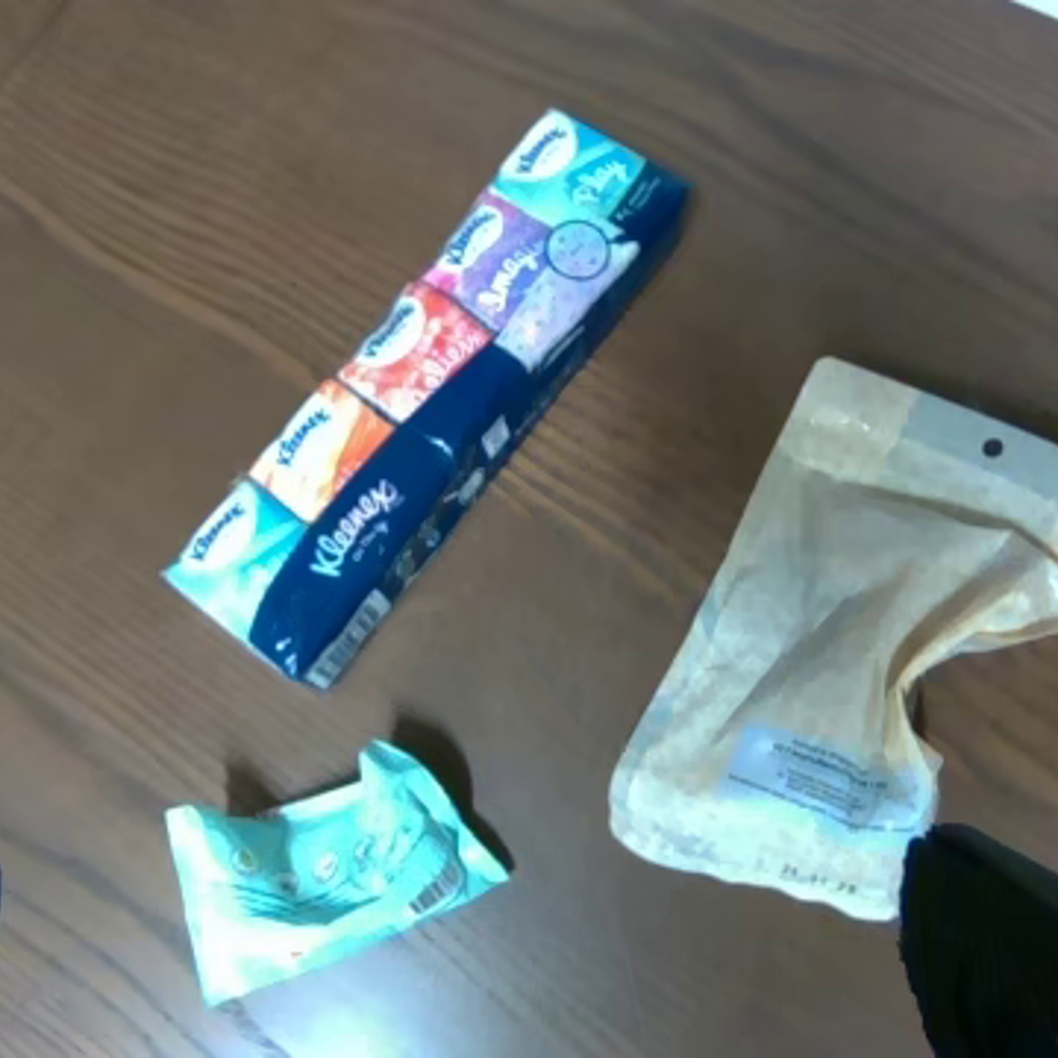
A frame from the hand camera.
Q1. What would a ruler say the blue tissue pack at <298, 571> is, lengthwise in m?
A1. 0.266 m.

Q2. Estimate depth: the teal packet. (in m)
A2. I'd say 0.378 m.

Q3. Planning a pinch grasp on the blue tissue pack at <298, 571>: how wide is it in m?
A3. Approximately 0.081 m.

